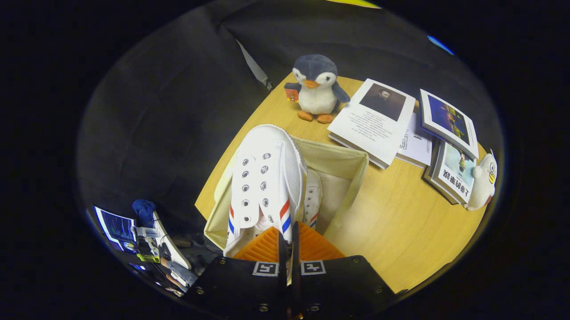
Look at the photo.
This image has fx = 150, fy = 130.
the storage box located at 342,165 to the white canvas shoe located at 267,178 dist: 168 millimeters
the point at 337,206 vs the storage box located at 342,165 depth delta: 67 millimeters
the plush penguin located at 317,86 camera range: 270 millimeters
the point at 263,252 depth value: 84 millimeters
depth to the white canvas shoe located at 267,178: 126 millimeters
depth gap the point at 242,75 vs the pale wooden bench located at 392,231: 423 millimeters
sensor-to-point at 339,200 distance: 319 millimeters
